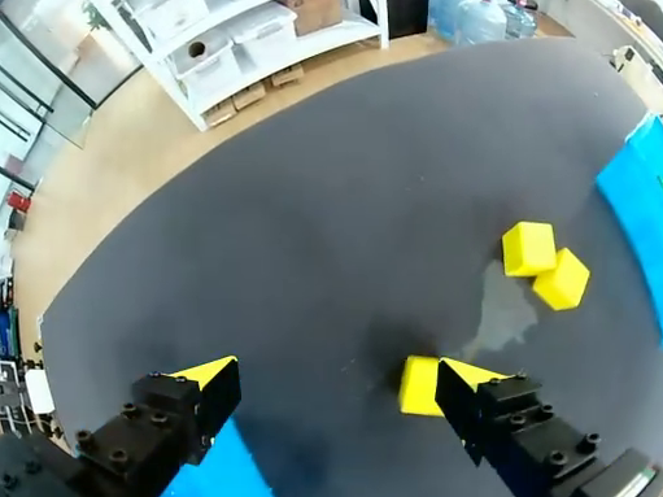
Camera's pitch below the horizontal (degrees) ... 71
